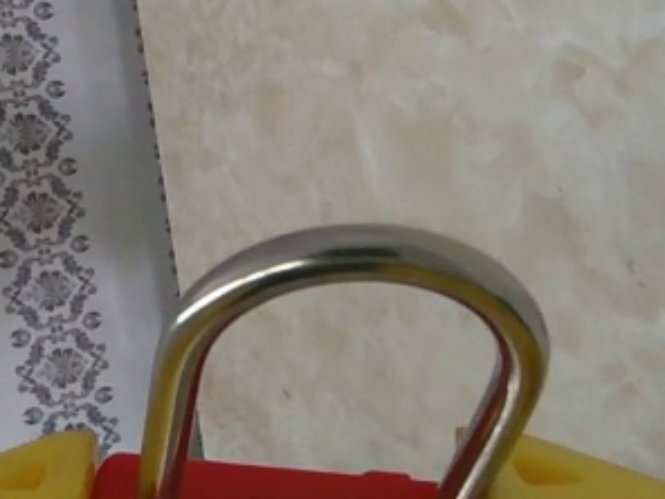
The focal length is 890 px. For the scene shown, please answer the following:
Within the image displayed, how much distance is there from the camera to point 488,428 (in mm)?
77

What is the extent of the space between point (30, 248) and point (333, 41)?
342 mm

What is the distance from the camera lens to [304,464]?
1.715ft

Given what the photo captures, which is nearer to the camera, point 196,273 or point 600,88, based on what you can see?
point 600,88

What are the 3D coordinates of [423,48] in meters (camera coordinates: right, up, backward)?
(0.037, 0.082, -0.358)

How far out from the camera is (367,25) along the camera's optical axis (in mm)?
385

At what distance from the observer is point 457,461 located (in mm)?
80

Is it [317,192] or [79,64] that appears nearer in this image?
[317,192]

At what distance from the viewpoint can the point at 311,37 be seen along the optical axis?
42.2 centimetres

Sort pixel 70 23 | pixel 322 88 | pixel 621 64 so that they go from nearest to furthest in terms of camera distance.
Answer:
pixel 621 64 → pixel 322 88 → pixel 70 23

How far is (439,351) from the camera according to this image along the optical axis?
0.395 metres

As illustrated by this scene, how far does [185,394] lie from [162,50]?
0.521m

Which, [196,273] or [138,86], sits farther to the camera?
[138,86]

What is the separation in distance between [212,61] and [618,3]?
286 millimetres

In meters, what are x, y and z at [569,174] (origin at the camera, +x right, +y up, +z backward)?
(0.081, 0.027, -0.312)

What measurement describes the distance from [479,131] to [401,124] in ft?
0.158

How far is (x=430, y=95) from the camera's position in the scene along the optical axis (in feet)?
1.184

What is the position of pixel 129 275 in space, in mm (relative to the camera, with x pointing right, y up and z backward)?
(-160, -20, -692)

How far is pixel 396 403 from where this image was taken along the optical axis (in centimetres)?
43.0

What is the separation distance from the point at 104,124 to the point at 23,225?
0.099 meters

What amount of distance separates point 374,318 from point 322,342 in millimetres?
55

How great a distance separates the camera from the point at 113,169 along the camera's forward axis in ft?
2.220

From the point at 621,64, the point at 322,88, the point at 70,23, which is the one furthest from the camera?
the point at 70,23
